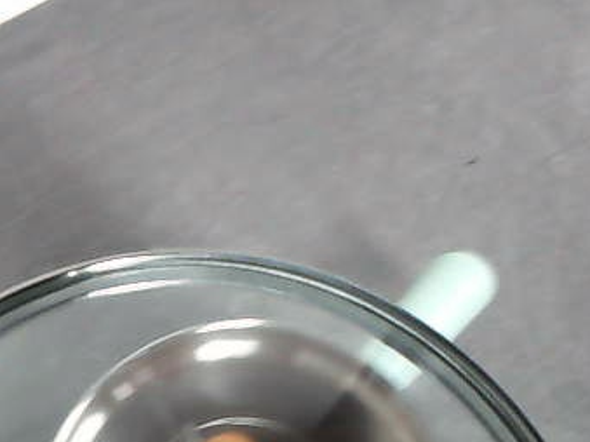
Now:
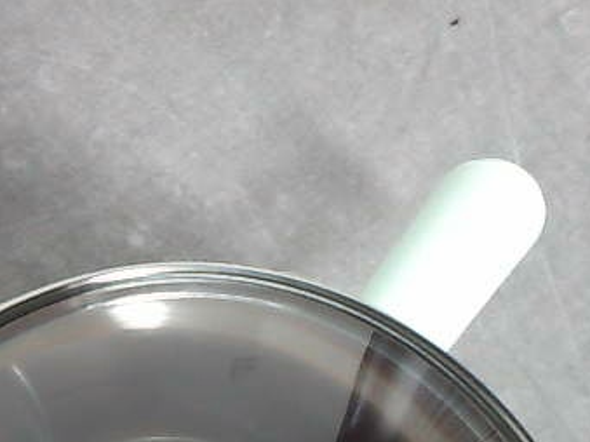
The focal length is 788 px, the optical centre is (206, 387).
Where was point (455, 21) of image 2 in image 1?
[471, 162]
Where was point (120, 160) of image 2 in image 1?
[228, 249]
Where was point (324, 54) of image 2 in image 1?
[374, 182]
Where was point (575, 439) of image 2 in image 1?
out of view
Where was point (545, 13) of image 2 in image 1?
[538, 157]
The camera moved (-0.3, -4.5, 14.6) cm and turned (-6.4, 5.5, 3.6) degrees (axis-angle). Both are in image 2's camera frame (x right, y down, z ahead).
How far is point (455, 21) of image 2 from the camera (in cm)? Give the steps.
Match in image 1: (471, 162)
Lens distortion: small
Corrected for the turn = (471, 162) rotated by (6.4, -5.5, -3.6) degrees = (380, 56)
Shift in x = 380 - 455 = -75 px
Pixels from centre = 380 - 206 = 174 px
Depth = (focal length * move right - pixels from centre * move ahead) / shift = (788 * (-0.3) - 174 * 14.6) / (-75) = (-236.4 - 2540.4) / (-75) = -2776.8 / (-75) = 37.0 cm
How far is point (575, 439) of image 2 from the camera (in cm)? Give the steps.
Match in image 1: out of view, so can't triangulate
Estimated depth: about 32.3 cm
